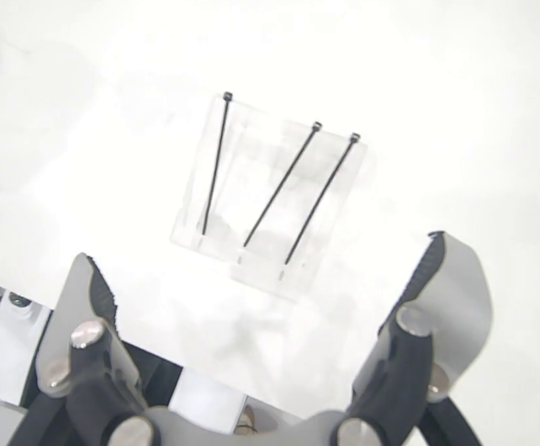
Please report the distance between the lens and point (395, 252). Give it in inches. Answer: ~8.4 in
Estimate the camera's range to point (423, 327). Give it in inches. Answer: ~2.7 in
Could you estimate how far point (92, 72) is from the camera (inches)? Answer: ~8.5 in
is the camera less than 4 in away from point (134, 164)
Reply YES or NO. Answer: NO
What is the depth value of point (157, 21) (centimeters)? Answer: ~21.1 cm
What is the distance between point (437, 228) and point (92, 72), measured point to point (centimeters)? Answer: ~26.9 cm
